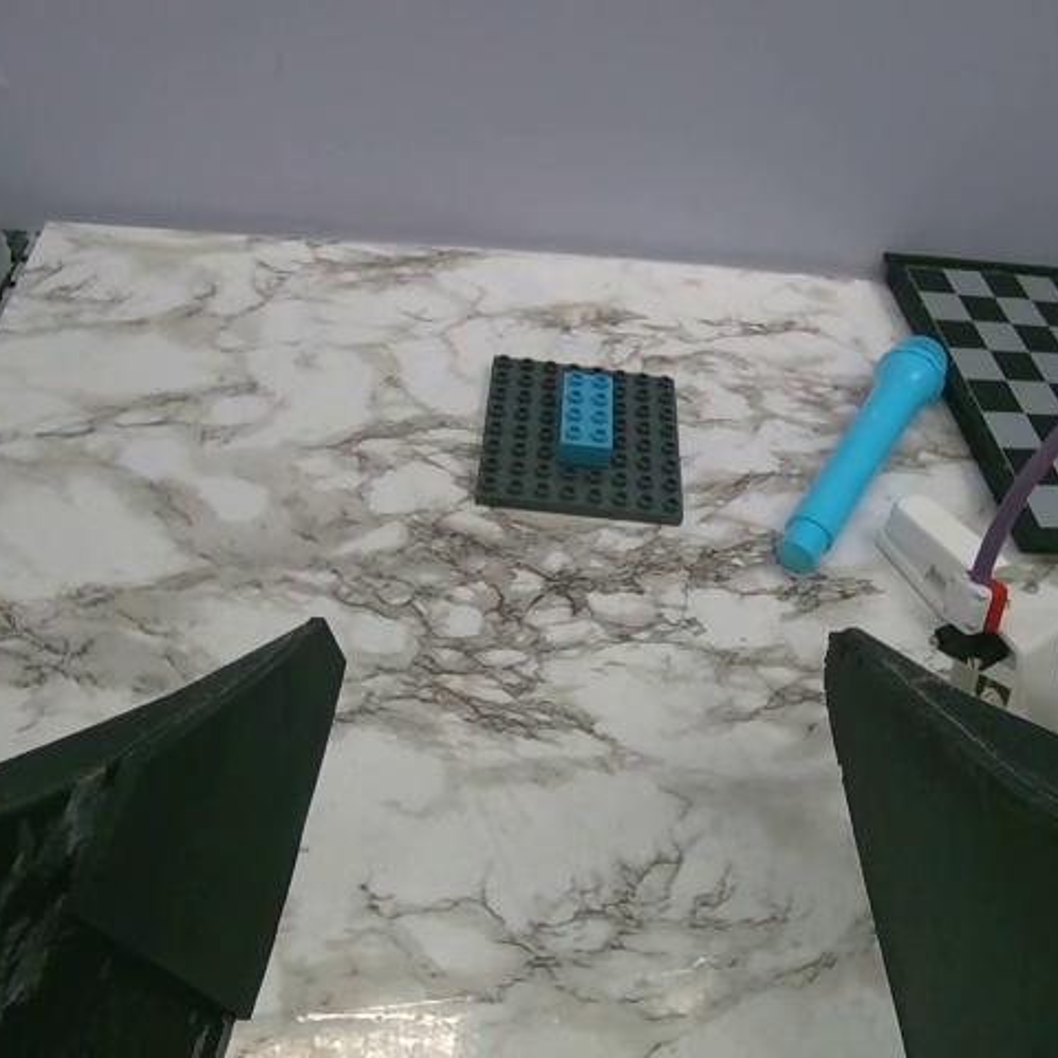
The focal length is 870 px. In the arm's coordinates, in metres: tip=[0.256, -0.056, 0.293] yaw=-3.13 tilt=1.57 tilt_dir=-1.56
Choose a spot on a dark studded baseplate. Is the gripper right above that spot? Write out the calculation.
Dark studded baseplate: at (635, 490)
Spot straight below the gripper: (486, 1004)
Offset right in the image ≈ 0.065 m
Offset up in the image ≈ 0.289 m
Image right, in the arm's axes = (cos(yaw), sin(yaw)) = (cos(-3.13), sin(-3.13)) = (-1.000, -0.012)
Image up, in the arm's axes = (-sin(yaw), cos(yaw)) = (0.012, -1.000)
Move = offset right × image right + offset up × image up = 0.065 × (-1.000, -0.012) + 0.289 × (0.012, -1.000) = (-0.062, -0.290) m
Goal = tip + move = (0.256, -0.056) + (-0.062, -0.290) = (0.194, -0.346) m
Length of the move = √((-0.062)² + (-0.290)²) = 0.297 m
Lined up (within 0.02 m)? 0.297 ≥ 0.02, so no
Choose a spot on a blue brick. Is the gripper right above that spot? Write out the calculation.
Blue brick: at (587, 395)
Spot straight below the gripper: (486, 1004)
Offset right in the image ≈ 0.031 m
Offset up in the image ≈ 0.345 m
Image right, in the arm's axes = (cos(yaw), sin(yaw)) = (cos(-3.13), sin(-3.13)) = (-1.000, -0.012)
Image up, in the arm's axes = (-sin(yaw), cos(yaw)) = (0.012, -1.000)
Move = offset right × image right + offset up × image up = 0.031 × (-1.000, -0.012) + 0.345 × (0.012, -1.000) = (-0.027, -0.345) m
Goal = tip + move = (0.256, -0.056) + (-0.027, -0.345) = (0.229, -0.401) m
Length of the move = √((-0.027)² + (-0.345)²) = 0.346 m
Lined up (within 0.02 m)? 0.346 ≥ 0.02, so no
